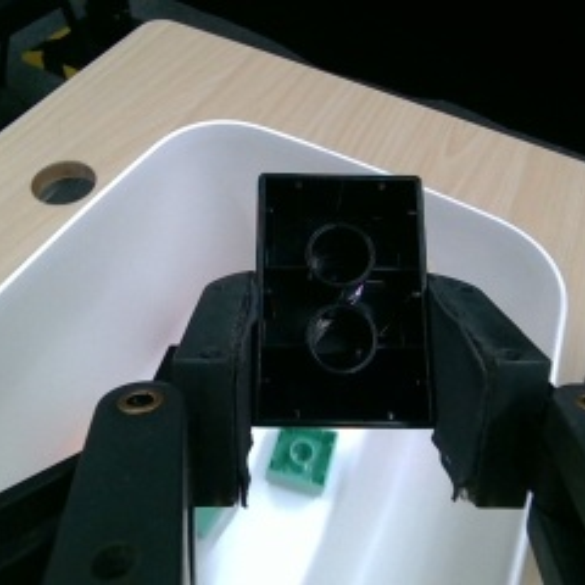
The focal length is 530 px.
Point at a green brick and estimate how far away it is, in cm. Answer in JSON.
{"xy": [303, 449], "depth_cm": 28.3}
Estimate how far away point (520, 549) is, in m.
0.145
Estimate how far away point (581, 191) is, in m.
0.452
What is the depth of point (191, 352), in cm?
7.6
